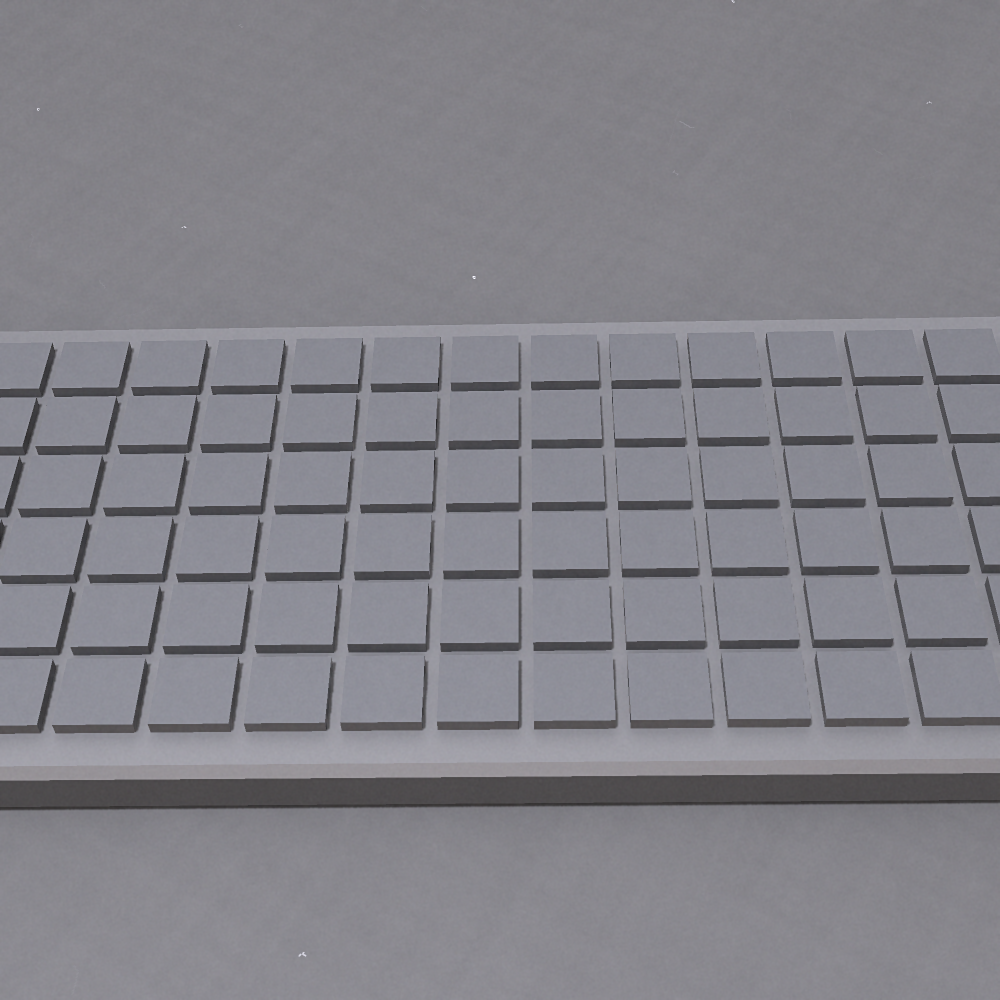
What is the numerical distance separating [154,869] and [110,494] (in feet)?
0.286

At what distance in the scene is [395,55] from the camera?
491mm

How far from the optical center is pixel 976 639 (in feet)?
1.037

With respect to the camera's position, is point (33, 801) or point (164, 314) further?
point (164, 314)

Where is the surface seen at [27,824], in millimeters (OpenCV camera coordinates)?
(-95, 65, 313)

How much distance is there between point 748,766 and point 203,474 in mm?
137

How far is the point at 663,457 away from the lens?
351 millimetres

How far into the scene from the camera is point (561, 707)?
12.10 inches

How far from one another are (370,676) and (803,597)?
0.302ft

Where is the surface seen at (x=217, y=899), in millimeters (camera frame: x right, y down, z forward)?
(-54, 77, 301)

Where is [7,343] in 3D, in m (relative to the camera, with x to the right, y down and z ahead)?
(-0.121, -0.038, 0.382)

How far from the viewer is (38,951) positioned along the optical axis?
29.4 centimetres

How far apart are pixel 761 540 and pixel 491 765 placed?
7.8 centimetres

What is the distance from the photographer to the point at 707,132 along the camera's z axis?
460 mm

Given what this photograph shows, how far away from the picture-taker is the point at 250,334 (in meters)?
0.386

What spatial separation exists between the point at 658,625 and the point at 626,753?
0.030 meters

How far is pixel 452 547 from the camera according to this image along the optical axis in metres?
0.335

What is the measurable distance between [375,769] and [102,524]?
0.088 metres

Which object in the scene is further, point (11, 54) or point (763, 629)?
point (11, 54)

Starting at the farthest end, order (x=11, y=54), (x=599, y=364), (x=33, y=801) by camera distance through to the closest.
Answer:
1. (x=11, y=54)
2. (x=599, y=364)
3. (x=33, y=801)

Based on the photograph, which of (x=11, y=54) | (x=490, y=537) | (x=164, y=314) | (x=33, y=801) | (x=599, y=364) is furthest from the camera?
(x=11, y=54)

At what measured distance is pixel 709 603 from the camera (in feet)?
1.073

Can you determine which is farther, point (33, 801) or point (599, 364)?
point (599, 364)
